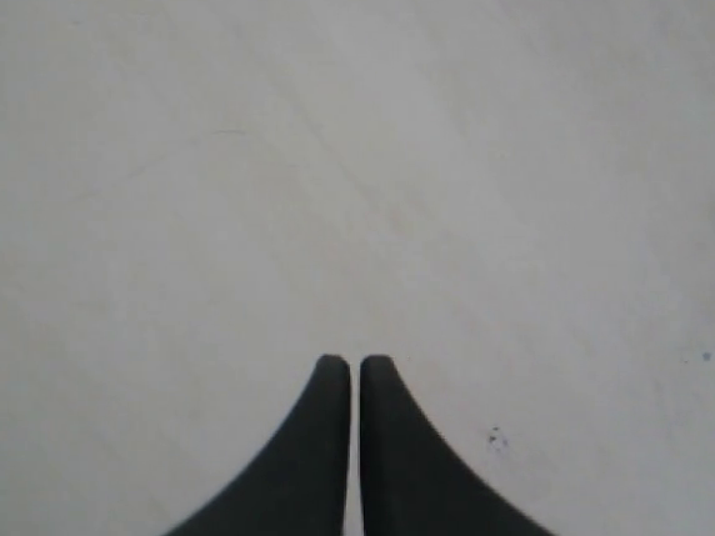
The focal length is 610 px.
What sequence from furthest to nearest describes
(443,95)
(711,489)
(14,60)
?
1. (711,489)
2. (443,95)
3. (14,60)

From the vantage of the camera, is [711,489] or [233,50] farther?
[711,489]

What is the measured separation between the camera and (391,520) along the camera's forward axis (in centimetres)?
6.9

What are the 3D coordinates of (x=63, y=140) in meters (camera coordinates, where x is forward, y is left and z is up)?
(0.266, 0.126, 0.055)

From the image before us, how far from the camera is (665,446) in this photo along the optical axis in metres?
0.32

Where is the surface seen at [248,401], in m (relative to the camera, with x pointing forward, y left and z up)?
(0.281, 0.049, -0.060)

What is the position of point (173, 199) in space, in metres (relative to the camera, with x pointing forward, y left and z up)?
(0.275, 0.082, 0.031)

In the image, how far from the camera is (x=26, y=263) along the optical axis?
0.862 feet

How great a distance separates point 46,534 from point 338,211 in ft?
0.60

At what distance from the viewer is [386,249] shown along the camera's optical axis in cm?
29.5

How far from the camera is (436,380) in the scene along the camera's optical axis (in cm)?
29.9

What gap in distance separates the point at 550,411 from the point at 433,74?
0.18m

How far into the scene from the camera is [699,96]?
13.18 inches

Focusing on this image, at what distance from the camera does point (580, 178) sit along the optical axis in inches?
12.53

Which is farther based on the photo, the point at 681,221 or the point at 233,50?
the point at 681,221

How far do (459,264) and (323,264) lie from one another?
68 mm

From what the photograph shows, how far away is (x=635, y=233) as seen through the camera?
1.065 feet

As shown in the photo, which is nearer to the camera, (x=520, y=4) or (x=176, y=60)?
(x=176, y=60)

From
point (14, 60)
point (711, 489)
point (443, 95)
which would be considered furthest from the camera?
point (711, 489)

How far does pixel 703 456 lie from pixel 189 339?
26.9 centimetres

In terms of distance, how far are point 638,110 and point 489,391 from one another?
16.9 cm

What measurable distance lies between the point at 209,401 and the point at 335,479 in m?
0.21

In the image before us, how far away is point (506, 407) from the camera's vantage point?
0.31m
